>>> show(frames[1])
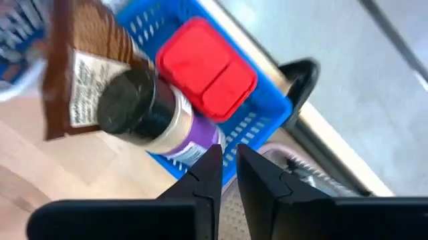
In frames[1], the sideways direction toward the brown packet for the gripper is left.
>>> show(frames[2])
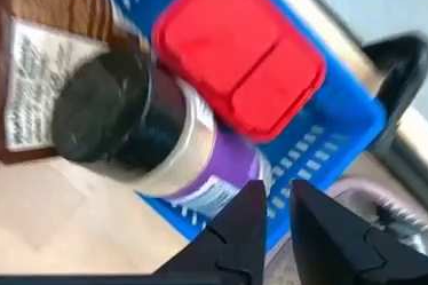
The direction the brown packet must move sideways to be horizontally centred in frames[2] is right.
